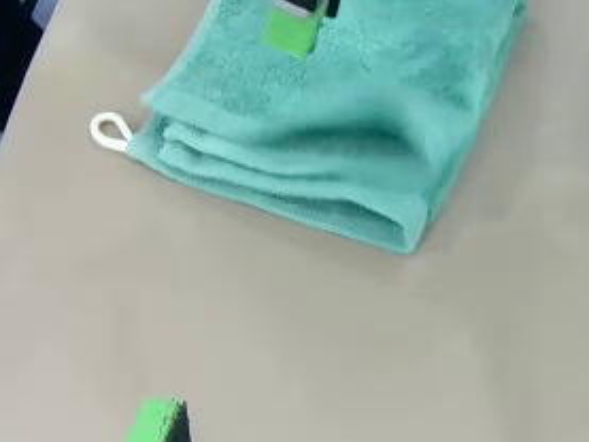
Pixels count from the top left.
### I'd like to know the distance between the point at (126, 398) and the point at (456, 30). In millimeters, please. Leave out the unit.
273

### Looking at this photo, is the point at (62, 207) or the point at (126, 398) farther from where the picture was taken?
point at (62, 207)

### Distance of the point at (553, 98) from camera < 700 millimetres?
yes

